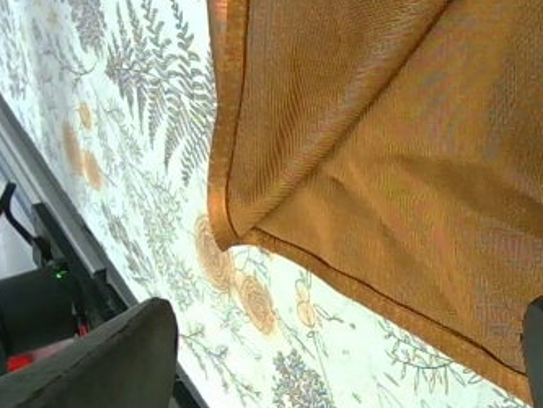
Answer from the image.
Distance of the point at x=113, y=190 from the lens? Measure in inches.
18.3 in
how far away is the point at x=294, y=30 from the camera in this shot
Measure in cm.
22.8 cm
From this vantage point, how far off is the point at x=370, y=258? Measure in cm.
23.2 cm
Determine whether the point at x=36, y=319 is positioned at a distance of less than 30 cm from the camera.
No
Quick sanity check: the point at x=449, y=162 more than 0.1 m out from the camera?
Yes
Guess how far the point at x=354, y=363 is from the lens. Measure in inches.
10.4 in
